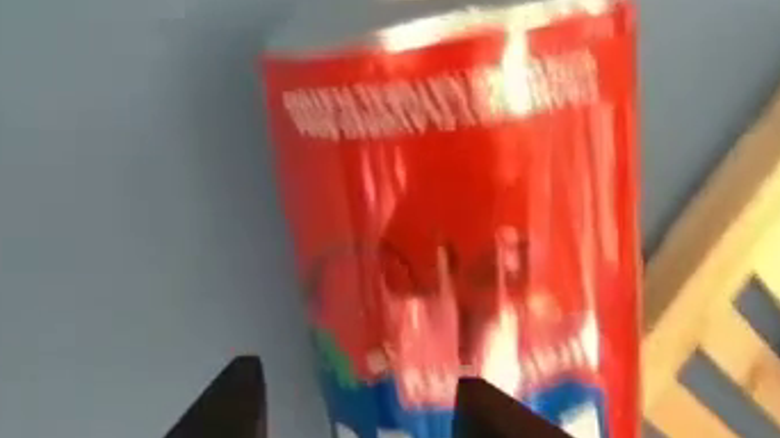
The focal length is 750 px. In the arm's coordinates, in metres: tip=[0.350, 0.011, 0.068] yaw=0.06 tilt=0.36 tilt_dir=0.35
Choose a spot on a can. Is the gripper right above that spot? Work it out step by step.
Can: pixel (464, 306)
Where the gripper would land: (244, 295)
Gap right in the image ≈ 0.023 m
Gap up in the image ≈ 0.011 m
Image right, in the arm's axes = (cos(yaw), sin(yaw)) = (cos(0.06), sin(0.06)) = (0.998, 0.060)
Image up, in the arm's axes = (-sin(yaw), cos(yaw)) = (-0.060, 0.998)
Move = gap right · image right + gap up · image up = 0.023 · (0.998, 0.060) + 0.011 · (-0.060, 0.998) = (0.022, 0.012) m
Target = tip + move = (0.350, 0.011) + (0.022, 0.012) = (0.372, 0.023) m
Length of the move = √(0.022² + 0.012²) = 0.025 m
Lined up (within 0.02 m)? 0.025 ≥ 0.02, so no
